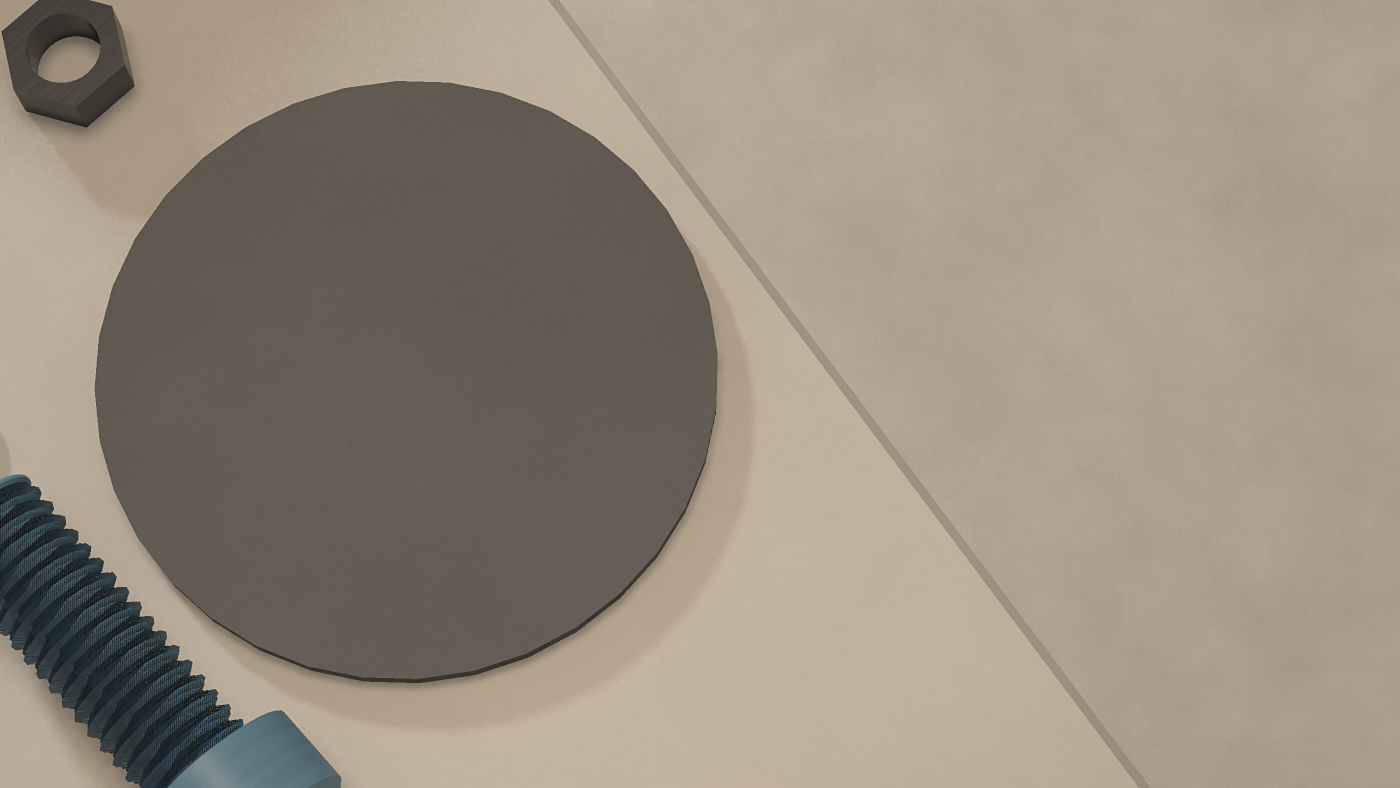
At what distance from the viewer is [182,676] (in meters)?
0.456

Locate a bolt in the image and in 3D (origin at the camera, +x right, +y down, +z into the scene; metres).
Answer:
(129, 667), at (-0.089, 0.043, 0.452)

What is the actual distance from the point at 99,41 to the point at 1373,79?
772mm

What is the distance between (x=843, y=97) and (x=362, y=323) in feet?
2.291

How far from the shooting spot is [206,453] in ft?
1.577

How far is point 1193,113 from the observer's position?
116.7 cm

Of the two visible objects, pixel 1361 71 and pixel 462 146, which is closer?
pixel 462 146

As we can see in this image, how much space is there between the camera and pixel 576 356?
486mm

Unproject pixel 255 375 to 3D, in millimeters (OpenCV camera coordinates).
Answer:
(-75, -3, 484)

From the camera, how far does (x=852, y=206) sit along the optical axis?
1155mm

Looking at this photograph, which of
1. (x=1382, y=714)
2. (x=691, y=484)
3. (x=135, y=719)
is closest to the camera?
(x=135, y=719)

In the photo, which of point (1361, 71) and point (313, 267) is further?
point (1361, 71)

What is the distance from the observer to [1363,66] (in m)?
1.174

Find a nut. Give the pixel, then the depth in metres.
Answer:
(82, 91), 0.491 metres

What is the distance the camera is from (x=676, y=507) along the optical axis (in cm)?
47.9

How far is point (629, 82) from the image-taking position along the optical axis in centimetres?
116.8

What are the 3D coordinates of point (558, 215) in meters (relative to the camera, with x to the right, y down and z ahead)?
(-0.024, -0.030, 0.493)

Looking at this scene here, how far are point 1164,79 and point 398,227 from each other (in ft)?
2.386

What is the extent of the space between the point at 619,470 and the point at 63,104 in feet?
0.373
